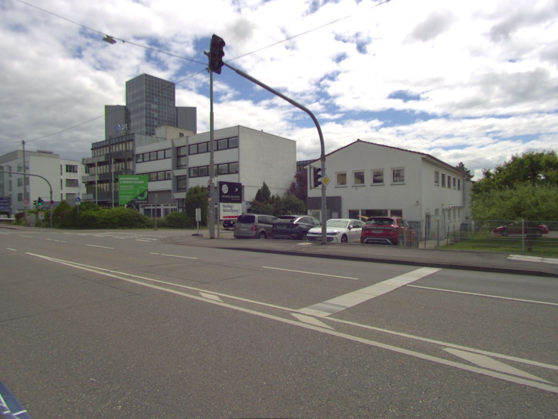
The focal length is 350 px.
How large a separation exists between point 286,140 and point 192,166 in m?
15.9

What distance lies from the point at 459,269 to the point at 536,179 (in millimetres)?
19686

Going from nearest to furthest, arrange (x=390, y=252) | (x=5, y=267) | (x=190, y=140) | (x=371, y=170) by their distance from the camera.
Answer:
(x=5, y=267) → (x=390, y=252) → (x=371, y=170) → (x=190, y=140)

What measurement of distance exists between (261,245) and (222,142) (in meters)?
40.4

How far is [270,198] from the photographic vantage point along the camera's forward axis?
161 ft

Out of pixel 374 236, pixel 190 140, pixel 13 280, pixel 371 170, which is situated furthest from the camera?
pixel 190 140

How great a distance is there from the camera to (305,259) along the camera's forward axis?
1196 cm

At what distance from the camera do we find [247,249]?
14.8 meters

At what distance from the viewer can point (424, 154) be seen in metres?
28.5

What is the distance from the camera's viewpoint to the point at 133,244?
59.3 feet

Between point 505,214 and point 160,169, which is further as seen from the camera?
point 160,169

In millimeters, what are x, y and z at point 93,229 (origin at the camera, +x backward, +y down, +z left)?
(-32968, 1885, 17874)

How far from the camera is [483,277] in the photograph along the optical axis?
27.1ft

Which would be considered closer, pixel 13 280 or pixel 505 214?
pixel 13 280

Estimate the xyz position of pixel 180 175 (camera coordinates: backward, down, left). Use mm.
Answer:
(-55985, -5409, 16086)

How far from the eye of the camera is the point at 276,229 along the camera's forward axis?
60.7ft

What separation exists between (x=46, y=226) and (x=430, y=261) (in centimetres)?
4083

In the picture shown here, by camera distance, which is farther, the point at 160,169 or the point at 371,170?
the point at 160,169

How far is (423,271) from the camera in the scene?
368 inches

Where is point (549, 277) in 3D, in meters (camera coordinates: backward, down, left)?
(-8.35, 1.54, -6.31)

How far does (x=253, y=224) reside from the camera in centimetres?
1912

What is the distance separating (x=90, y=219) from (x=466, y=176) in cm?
4320

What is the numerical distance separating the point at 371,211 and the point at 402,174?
6059 millimetres
